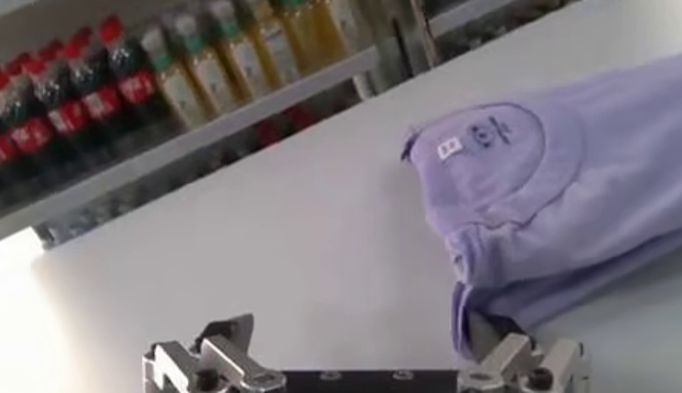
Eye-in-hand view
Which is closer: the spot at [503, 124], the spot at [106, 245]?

The spot at [503, 124].

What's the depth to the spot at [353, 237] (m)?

0.341 m.

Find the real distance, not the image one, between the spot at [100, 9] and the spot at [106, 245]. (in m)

0.941 m.

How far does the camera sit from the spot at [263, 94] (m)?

1.048 m.

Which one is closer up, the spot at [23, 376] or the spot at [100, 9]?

The spot at [23, 376].

